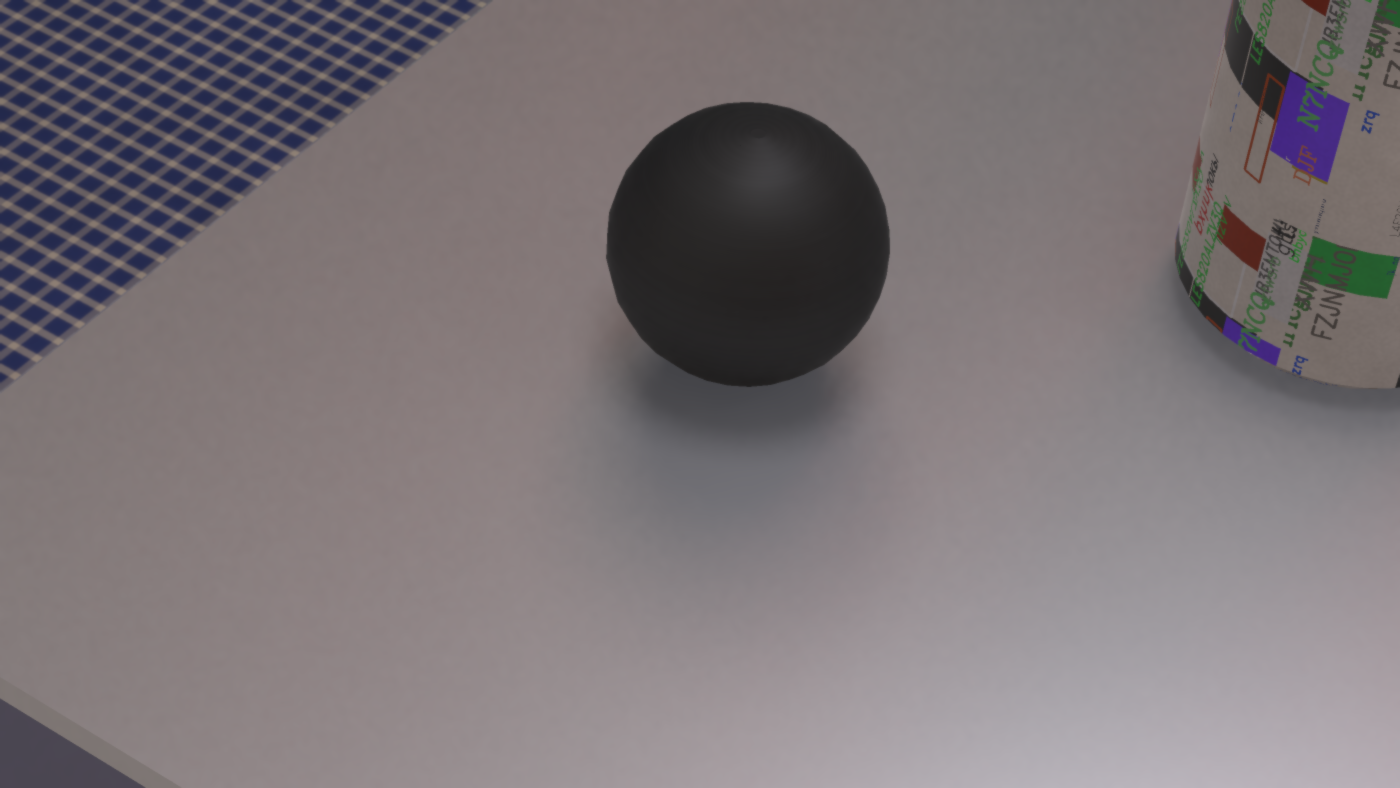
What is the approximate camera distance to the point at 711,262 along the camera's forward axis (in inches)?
17.60

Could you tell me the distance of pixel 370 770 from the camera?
41.6 cm

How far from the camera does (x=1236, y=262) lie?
1.565 ft

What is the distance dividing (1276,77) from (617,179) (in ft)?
0.419

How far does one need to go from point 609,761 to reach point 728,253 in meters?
0.084

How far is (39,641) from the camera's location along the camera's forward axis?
16.92 inches

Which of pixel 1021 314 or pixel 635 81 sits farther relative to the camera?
pixel 635 81

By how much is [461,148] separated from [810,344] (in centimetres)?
9.7

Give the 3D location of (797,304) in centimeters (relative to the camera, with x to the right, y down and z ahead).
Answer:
(1.6, -1.4, 45.0)

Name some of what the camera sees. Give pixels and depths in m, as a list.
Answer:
- ball [748, 244]: 0.446 m

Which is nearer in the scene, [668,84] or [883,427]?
[883,427]

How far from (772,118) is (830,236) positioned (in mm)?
23

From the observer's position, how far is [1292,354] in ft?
1.572

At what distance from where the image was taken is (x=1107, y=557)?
0.456 m

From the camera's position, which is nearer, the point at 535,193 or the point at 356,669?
the point at 356,669

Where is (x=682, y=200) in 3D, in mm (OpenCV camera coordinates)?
(-3, -31, 449)

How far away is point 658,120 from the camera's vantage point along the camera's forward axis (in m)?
0.530

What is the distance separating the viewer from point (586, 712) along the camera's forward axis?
42.6 cm
